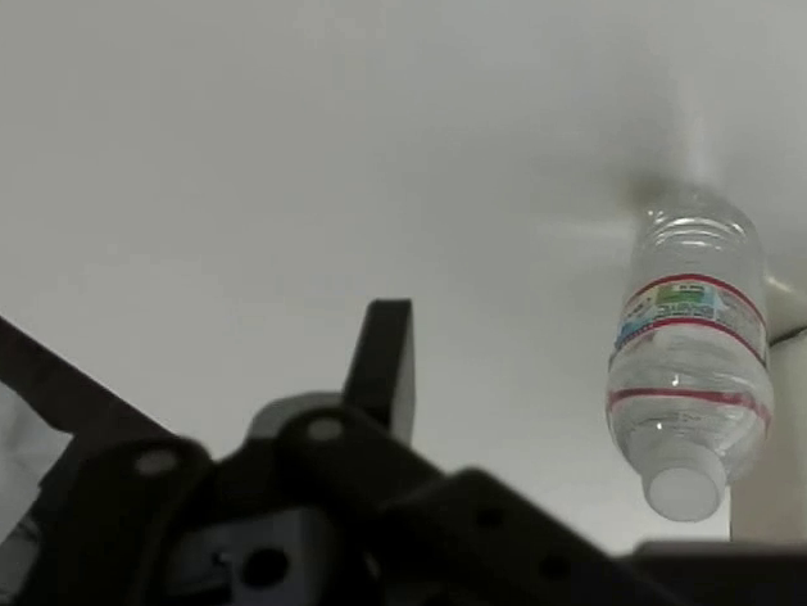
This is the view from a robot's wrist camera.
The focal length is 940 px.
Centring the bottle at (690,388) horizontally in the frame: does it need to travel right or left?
left
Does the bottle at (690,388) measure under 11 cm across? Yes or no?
yes
